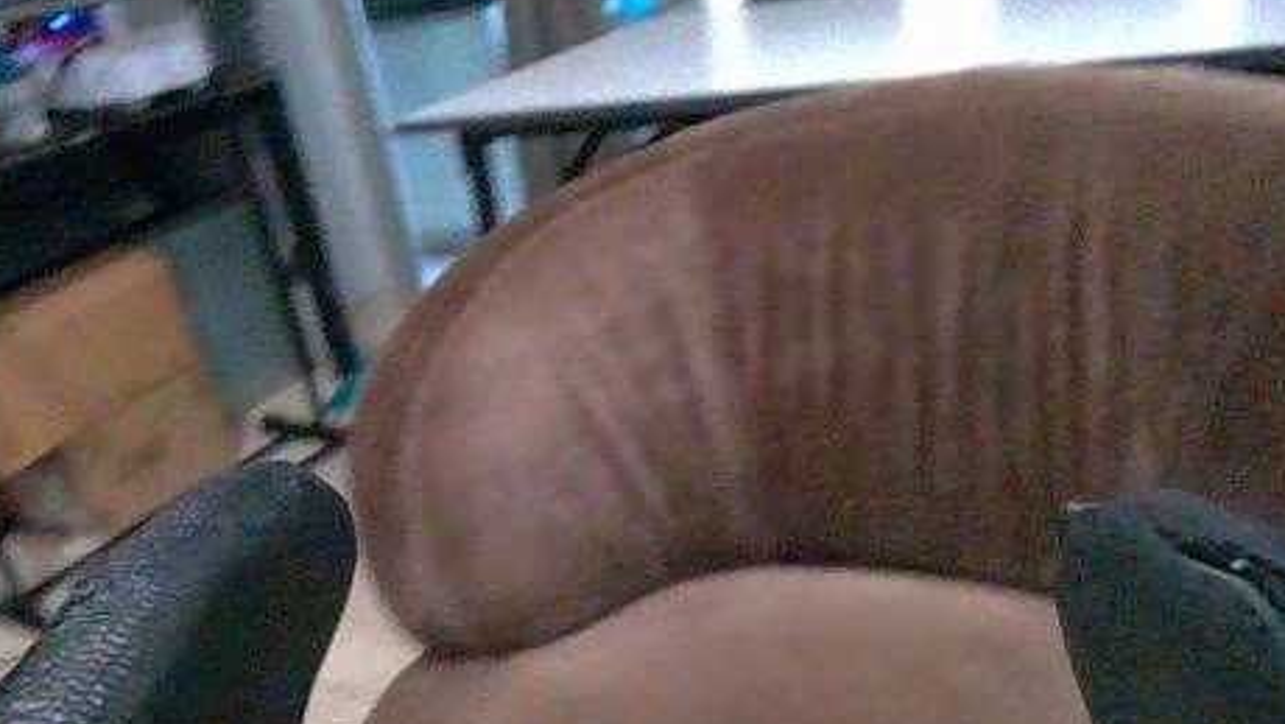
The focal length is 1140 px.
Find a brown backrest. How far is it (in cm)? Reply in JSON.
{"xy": [875, 322], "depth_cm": 86.9}
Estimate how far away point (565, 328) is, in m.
0.897
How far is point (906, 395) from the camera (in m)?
0.864
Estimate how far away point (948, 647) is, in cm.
80.4
